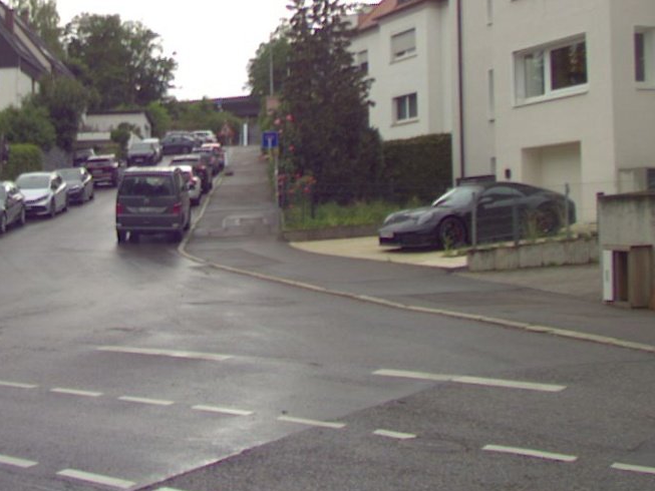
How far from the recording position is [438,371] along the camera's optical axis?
900 centimetres

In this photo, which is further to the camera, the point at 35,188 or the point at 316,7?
the point at 35,188

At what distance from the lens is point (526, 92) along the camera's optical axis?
30.2m

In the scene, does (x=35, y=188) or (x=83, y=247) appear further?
(x=35, y=188)

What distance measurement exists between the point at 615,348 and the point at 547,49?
20.1 metres

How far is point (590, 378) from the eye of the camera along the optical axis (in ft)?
28.8

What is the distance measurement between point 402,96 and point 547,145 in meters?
18.8

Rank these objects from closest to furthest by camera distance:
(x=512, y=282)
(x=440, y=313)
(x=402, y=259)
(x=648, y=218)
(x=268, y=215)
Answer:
1. (x=440, y=313)
2. (x=648, y=218)
3. (x=512, y=282)
4. (x=402, y=259)
5. (x=268, y=215)

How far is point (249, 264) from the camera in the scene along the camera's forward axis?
72.6 ft

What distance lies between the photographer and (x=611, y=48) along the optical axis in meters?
27.0

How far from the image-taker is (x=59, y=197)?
3570cm

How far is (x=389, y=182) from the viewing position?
35251 mm

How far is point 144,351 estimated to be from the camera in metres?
10.1

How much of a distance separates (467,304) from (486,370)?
590cm

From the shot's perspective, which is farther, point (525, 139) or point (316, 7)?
point (316, 7)

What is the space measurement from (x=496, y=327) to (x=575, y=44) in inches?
715

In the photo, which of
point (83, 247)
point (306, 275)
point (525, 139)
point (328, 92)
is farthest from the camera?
point (328, 92)

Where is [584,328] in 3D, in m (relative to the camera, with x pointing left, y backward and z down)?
(-2.65, -11.73, 0.84)

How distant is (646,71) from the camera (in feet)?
91.5

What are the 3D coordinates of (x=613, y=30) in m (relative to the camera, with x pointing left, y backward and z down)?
(-6.85, -26.92, -5.22)

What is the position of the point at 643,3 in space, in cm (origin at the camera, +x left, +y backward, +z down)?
(-769, -2740, -596)

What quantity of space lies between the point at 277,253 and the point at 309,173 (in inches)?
295

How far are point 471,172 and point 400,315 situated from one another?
21.4 m
